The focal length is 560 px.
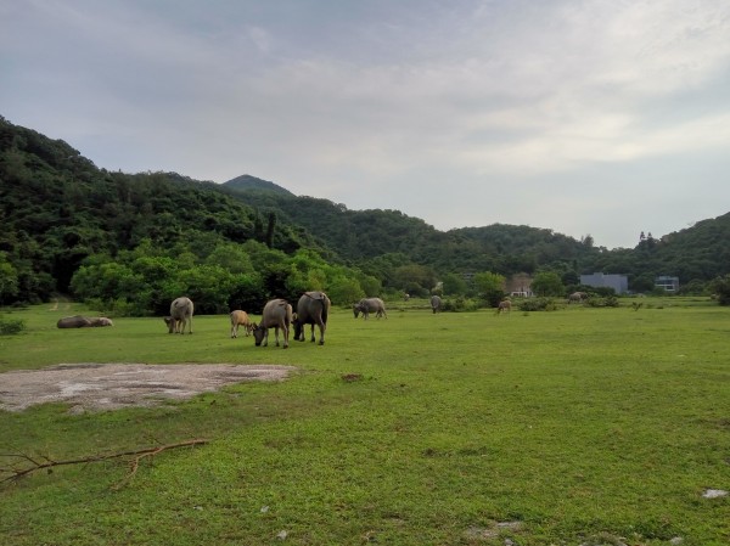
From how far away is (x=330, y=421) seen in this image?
28.6 feet

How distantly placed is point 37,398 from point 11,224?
7440 centimetres

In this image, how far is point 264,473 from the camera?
6.59 meters

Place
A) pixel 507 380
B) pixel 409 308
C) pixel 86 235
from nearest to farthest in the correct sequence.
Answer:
pixel 507 380, pixel 409 308, pixel 86 235

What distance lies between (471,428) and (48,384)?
9525mm

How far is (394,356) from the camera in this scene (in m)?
15.9

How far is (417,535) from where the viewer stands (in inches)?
198

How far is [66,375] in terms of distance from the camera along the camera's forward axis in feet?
45.0

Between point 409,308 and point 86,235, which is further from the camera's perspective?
point 86,235

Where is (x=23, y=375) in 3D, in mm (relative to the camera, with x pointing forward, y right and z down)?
(13914, -8410, 2519)

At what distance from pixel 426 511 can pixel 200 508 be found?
2.27 m

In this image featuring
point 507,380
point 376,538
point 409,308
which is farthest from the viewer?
point 409,308

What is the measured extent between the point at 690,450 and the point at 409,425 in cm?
365

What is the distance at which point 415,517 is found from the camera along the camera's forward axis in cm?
536

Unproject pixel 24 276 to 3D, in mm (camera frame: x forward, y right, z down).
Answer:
(61219, -36872, 396)

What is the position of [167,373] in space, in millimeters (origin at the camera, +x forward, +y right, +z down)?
(13422, -4700, 2401)

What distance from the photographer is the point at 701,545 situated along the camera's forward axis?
186 inches

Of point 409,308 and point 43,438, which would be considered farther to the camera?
point 409,308

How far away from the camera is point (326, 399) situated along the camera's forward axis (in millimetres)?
10242

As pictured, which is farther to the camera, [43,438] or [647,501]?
[43,438]

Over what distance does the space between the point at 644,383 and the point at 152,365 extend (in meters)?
11.9

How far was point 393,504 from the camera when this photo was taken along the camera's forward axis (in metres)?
5.66

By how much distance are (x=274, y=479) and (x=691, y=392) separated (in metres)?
7.74
